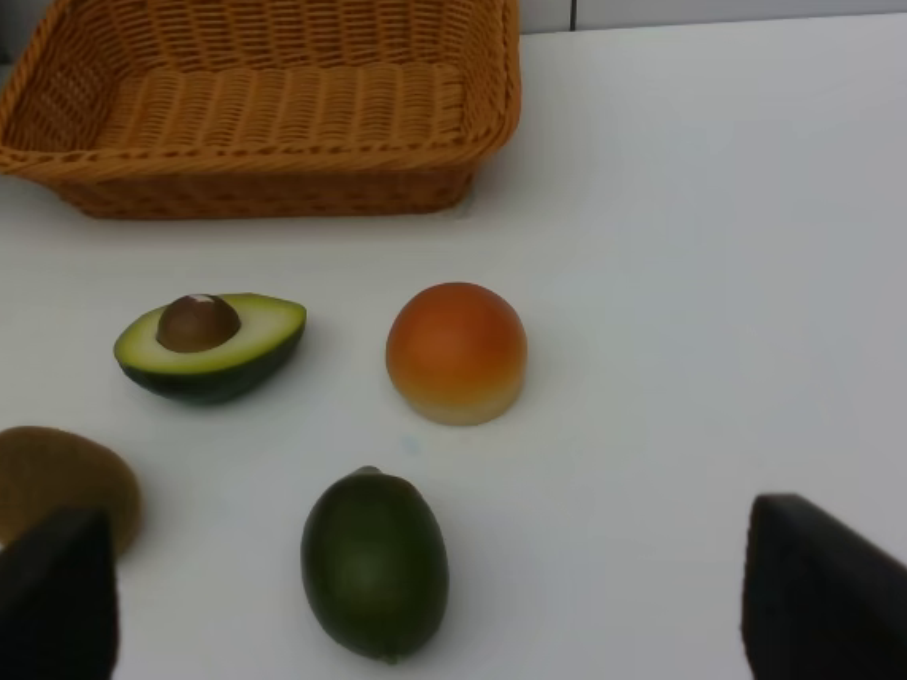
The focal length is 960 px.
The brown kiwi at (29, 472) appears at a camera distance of 399 millimeters.
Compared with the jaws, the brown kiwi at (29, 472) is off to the left.
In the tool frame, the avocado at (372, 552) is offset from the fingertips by 9 millimeters left, 147 millimeters down and 191 millimeters forward.
